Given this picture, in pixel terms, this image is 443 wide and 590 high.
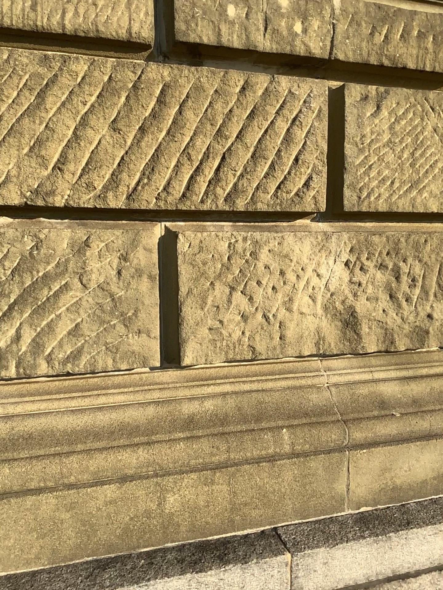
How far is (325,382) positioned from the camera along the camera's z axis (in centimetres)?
179

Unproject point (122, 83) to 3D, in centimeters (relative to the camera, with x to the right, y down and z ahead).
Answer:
(-30, -62, 148)

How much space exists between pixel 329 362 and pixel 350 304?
0.80 feet

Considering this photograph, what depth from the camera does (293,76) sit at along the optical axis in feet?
5.53

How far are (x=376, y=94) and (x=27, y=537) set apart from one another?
1.81 metres

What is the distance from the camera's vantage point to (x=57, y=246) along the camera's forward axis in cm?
146

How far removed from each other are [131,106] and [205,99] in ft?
0.78

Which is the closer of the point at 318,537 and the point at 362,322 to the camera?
the point at 318,537

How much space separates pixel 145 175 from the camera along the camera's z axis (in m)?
1.51

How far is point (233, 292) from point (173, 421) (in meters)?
0.46

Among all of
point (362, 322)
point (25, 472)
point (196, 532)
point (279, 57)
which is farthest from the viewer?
point (362, 322)

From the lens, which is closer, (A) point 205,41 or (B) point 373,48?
(A) point 205,41

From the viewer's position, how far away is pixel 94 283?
1.49m

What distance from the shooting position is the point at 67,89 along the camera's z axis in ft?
4.70

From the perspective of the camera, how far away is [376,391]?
1.81 meters

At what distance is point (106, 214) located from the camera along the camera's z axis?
4.92ft

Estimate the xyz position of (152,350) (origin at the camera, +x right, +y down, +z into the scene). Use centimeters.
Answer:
(-22, 20, 156)

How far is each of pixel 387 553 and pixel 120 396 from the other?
3.25 feet

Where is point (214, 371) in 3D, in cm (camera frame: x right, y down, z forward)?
(-2, 29, 171)

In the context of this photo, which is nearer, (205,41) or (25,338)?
(25,338)

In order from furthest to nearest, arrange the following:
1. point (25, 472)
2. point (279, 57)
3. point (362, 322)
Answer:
point (362, 322) → point (279, 57) → point (25, 472)

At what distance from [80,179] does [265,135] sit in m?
0.61

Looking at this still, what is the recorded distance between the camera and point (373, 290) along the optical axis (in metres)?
1.78
